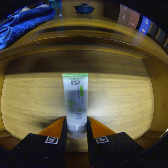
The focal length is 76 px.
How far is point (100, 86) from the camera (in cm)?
16.9
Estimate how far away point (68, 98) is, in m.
0.121
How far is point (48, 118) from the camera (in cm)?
15.0
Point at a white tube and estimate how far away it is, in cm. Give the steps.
Pixel: (75, 100)
Edges: (65, 106), (87, 106)
Size in pixels = 87 - 65 = 22 px
Real size ~ 3.7 cm
Depth = focal length * real size / size in pixels = 76 * 3.7 / 22 = 12.8 cm
